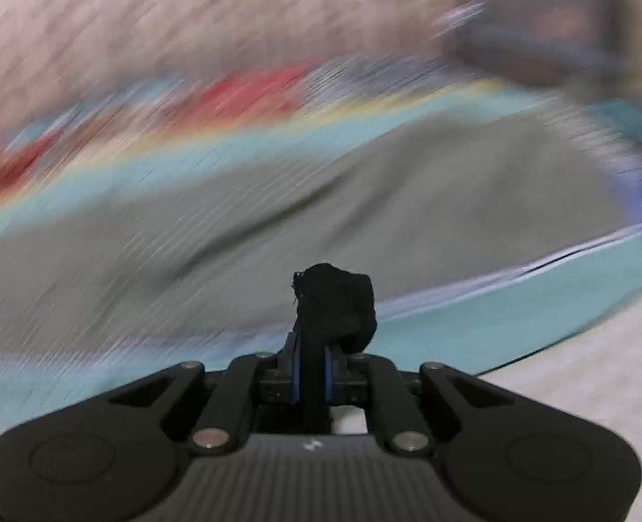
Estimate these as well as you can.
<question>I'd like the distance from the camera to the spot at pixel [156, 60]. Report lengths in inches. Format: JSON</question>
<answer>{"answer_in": 21.4}</answer>
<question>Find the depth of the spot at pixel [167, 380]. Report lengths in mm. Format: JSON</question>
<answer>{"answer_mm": 76}</answer>
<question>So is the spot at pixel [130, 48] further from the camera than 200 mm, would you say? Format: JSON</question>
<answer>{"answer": true}</answer>
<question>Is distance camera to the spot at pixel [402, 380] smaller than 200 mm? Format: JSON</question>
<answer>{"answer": true}</answer>
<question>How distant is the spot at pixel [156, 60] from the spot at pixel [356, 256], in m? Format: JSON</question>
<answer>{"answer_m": 0.638}</answer>
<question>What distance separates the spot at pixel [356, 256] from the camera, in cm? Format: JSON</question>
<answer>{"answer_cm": 20.0}</answer>
